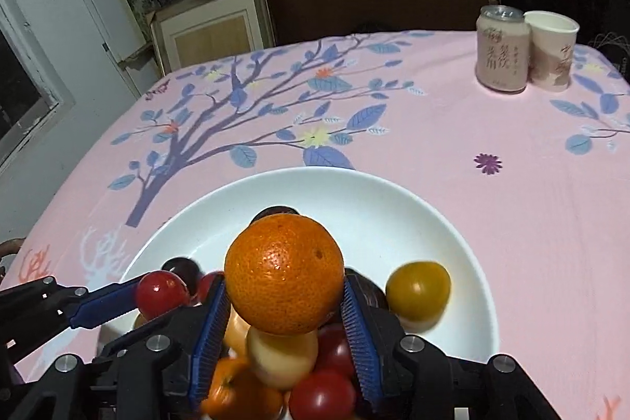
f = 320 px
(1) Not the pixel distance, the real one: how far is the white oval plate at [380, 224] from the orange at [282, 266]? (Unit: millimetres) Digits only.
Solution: 128
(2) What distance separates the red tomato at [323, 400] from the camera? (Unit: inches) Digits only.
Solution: 4.5
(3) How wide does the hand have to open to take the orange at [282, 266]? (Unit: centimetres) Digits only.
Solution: 4.3
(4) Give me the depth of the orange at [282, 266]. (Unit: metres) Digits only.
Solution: 0.103
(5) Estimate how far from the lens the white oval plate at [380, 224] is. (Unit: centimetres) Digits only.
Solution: 21.3
